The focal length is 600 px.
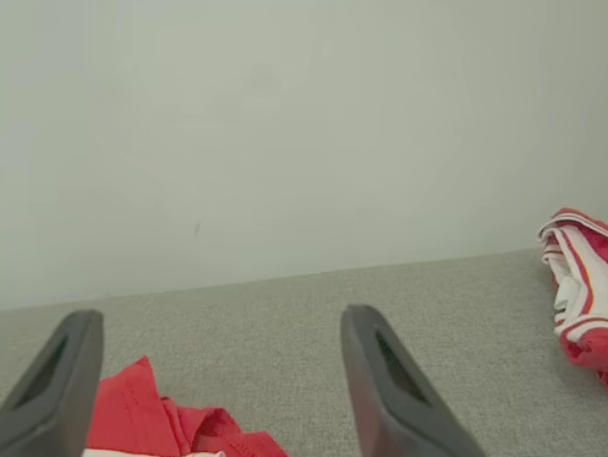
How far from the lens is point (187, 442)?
26.4cm

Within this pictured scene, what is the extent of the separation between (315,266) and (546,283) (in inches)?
10.89

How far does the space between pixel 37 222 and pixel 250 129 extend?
0.839ft

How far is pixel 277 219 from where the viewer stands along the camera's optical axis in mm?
639

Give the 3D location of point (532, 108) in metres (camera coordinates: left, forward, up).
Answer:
(-0.211, 0.605, 0.110)

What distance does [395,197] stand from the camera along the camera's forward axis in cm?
63.1

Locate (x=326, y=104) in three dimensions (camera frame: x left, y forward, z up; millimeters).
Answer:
(-19, 606, 117)

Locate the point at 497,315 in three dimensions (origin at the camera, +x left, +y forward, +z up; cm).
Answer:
(-11.9, 38.3, -5.5)

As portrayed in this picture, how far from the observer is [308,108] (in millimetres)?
606

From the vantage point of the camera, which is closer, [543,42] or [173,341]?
[173,341]

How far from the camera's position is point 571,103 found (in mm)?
604

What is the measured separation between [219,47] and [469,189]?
0.920 ft

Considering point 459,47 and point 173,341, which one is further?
point 459,47

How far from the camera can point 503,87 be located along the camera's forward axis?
600mm

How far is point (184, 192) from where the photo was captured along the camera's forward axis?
63.0 centimetres

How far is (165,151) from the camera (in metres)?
0.618

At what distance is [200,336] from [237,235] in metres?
0.254

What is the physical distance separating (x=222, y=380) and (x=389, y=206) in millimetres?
338

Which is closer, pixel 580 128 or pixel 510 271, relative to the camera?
pixel 510 271

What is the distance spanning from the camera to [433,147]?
617 millimetres

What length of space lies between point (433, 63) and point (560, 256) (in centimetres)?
25.8
